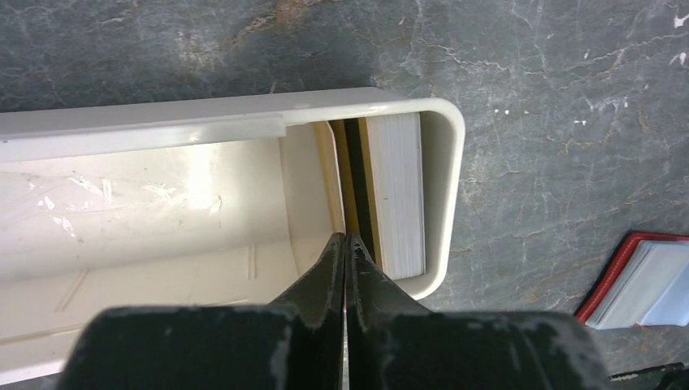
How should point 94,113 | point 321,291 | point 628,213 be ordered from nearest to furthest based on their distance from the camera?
point 321,291 < point 94,113 < point 628,213

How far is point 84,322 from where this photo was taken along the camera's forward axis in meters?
0.15

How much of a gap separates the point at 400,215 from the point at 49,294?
0.17 m

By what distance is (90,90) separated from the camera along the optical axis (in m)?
0.15

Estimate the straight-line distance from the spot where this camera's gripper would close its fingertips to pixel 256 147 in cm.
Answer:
6.9

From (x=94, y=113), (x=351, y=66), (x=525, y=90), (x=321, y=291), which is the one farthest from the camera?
(x=525, y=90)

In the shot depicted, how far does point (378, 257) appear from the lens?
0.522 ft

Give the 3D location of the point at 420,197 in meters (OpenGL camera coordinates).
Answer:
(0.030, 0.000, -0.150)

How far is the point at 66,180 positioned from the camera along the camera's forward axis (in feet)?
0.53

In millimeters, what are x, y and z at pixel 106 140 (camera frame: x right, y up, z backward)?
(-74, 17, -106)

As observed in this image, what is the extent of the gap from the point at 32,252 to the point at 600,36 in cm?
32.6

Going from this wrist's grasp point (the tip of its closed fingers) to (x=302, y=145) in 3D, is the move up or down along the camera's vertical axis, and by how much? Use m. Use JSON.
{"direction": "up", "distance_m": 0.042}

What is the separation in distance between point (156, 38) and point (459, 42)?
145 millimetres

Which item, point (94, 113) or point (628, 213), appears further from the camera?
point (628, 213)

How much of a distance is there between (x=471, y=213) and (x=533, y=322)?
0.702ft

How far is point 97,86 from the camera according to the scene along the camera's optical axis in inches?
6.00

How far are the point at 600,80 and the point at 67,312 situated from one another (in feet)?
1.03

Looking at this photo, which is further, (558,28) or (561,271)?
(561,271)

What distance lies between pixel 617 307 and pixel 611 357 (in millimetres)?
112

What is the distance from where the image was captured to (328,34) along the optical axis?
166mm

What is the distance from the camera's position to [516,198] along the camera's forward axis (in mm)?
241

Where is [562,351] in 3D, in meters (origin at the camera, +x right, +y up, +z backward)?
(0.019, -0.014, -0.031)

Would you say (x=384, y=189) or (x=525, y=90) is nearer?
(x=384, y=189)

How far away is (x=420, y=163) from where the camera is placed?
14.3cm

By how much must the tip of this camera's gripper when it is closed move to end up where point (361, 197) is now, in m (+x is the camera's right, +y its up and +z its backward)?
(0.007, 0.018, -0.003)

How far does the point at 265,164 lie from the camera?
0.18 metres

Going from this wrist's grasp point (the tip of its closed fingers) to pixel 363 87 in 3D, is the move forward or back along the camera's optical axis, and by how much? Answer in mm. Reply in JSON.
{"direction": "forward", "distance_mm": 31}
